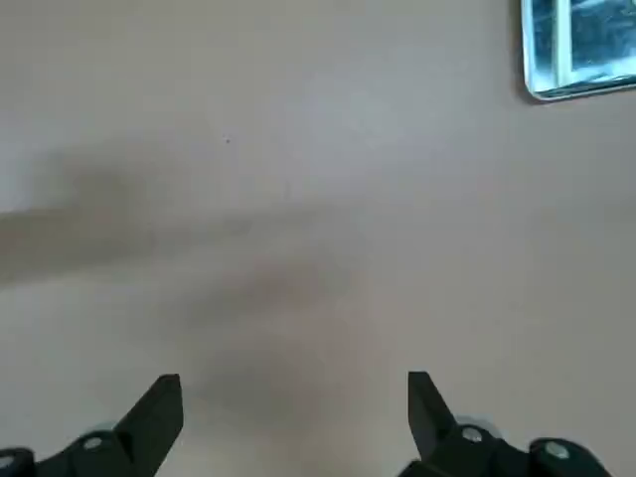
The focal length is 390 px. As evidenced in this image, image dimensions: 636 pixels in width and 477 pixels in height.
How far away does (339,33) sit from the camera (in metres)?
0.469

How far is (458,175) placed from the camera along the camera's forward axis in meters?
0.498

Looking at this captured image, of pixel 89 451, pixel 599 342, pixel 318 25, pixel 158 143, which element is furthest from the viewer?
pixel 599 342

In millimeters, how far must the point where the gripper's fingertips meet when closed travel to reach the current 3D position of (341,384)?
430

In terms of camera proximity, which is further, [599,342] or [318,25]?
[599,342]

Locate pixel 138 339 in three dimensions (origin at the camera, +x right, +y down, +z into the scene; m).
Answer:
(-0.259, 0.142, 0.549)

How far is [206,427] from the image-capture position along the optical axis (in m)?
0.572

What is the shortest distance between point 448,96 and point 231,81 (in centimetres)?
27.4

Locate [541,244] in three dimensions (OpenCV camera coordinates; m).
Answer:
(0.297, 0.006, 0.512)

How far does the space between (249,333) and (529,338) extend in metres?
0.393

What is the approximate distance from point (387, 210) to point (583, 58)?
29.9cm

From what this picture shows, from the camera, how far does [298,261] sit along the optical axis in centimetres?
52.3

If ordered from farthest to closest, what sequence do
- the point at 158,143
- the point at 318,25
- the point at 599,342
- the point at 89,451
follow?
1. the point at 599,342
2. the point at 158,143
3. the point at 318,25
4. the point at 89,451

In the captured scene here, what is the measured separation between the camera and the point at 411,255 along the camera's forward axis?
51.8 cm

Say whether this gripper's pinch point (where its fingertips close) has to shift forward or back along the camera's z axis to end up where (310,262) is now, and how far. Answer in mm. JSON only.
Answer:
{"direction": "forward", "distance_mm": 367}

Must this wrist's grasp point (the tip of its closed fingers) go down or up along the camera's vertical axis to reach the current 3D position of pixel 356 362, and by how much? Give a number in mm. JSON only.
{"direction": "down", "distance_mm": 120}

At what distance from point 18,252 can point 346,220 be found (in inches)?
17.89

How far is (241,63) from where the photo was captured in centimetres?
47.7

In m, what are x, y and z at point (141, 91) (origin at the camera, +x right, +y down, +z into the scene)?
(-0.226, -0.189, 0.486)

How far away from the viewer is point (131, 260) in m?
0.528

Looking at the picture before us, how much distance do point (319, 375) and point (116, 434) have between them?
0.470 metres

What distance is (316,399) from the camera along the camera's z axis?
560mm

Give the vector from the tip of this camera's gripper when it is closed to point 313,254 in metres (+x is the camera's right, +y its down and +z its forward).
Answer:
(0.001, -0.035, 0.365)

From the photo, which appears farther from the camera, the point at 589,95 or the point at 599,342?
the point at 599,342

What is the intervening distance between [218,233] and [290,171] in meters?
0.128

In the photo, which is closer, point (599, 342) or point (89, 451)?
point (89, 451)

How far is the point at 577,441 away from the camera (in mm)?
565
